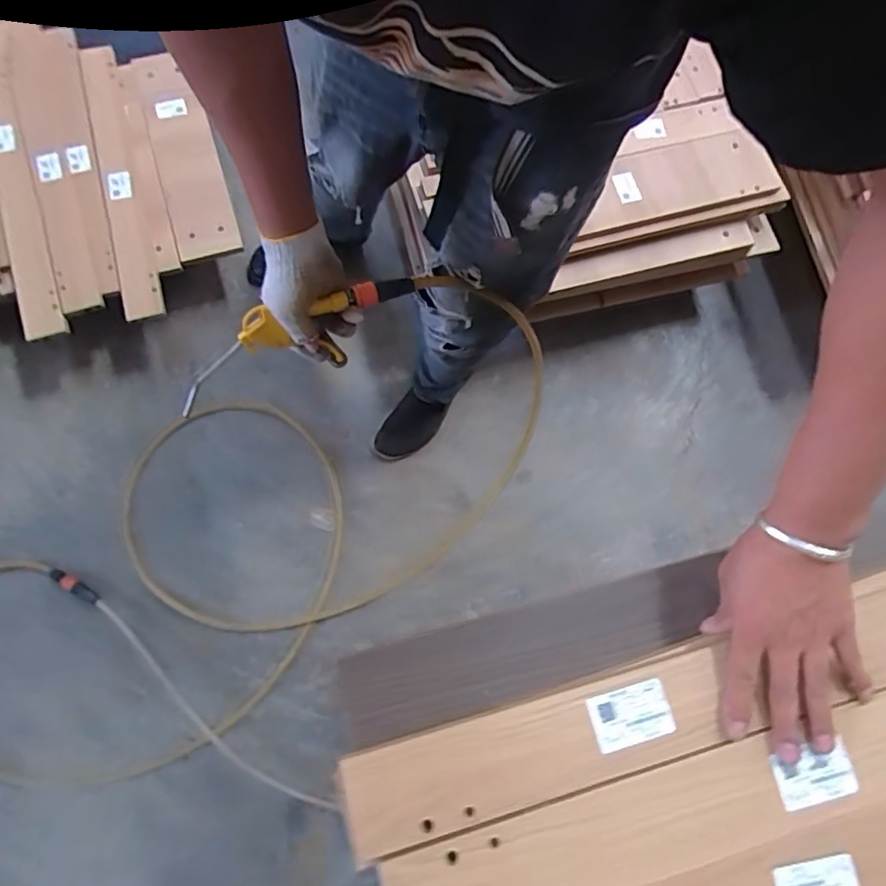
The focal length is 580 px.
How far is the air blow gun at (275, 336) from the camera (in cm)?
67.1
